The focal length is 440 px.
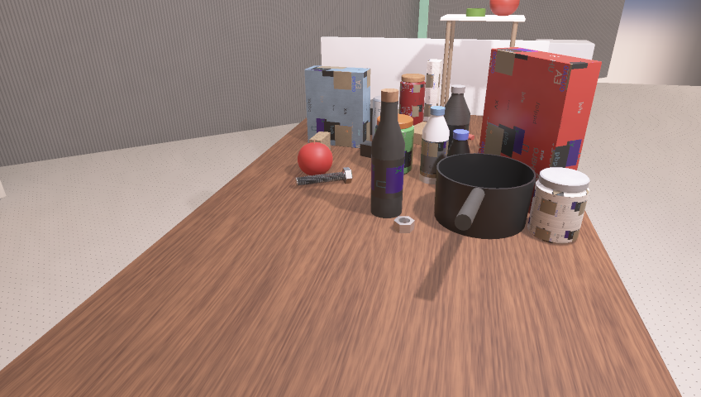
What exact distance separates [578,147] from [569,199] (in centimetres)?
12.7

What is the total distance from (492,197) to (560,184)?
104mm

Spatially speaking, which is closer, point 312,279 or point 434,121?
point 312,279

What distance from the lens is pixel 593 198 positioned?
231.3 centimetres

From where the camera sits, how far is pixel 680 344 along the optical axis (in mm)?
1372

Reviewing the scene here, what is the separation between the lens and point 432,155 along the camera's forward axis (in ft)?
3.08

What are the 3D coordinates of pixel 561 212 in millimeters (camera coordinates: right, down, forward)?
(339, 23, 713)

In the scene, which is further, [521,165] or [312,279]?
[521,165]

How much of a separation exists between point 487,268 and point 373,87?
3.485 ft

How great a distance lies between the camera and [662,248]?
1.87 metres

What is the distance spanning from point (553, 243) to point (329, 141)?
2.019ft

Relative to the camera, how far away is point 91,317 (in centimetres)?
58.6

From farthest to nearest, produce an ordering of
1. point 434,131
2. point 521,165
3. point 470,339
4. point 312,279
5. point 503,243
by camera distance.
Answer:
1. point 434,131
2. point 521,165
3. point 503,243
4. point 312,279
5. point 470,339

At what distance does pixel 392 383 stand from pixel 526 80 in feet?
1.90

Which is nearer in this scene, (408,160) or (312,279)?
(312,279)

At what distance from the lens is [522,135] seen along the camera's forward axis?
82.7cm

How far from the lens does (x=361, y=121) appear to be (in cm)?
115.1

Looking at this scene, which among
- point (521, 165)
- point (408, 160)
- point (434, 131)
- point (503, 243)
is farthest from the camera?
point (408, 160)

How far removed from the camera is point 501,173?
861 millimetres

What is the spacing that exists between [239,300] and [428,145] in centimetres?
51.8

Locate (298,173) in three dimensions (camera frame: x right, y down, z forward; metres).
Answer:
(-0.122, -0.058, 1.031)

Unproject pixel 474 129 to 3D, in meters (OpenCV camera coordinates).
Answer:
(0.373, -0.207, 1.334)

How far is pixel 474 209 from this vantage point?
0.61m
